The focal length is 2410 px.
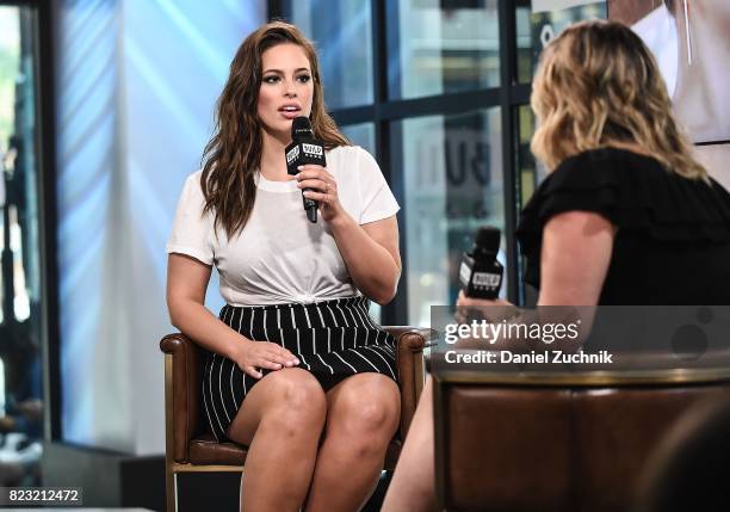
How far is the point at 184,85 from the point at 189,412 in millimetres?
4093

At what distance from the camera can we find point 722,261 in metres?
3.88

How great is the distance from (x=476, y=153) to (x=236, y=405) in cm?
393

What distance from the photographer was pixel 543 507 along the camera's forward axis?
12.6ft

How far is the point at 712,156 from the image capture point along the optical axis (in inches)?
252

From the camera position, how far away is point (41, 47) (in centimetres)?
1067

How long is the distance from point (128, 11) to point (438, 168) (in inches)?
55.3

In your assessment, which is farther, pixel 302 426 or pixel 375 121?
pixel 375 121

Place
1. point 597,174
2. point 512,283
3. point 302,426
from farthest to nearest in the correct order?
point 512,283 > point 302,426 > point 597,174

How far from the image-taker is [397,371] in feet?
19.0

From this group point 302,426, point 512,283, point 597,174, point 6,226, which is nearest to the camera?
point 597,174

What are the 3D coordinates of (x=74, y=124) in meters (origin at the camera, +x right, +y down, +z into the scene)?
(-1.24, -0.56, 10.31)

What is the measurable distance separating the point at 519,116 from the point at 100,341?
7.42ft

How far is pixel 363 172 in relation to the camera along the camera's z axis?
6078 mm

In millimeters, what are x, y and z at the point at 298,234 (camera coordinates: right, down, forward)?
(-162, -53, 5902)

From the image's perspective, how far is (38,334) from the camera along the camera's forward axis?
10867mm

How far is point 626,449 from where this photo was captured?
12.3ft

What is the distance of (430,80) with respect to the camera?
32.1 feet

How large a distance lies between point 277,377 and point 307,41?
1.10 m

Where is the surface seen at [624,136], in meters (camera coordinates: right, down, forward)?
(0.41, -0.19, 3.77)

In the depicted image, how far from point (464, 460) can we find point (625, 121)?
62 centimetres

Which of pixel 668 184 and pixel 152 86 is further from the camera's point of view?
pixel 152 86

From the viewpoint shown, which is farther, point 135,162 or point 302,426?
point 135,162
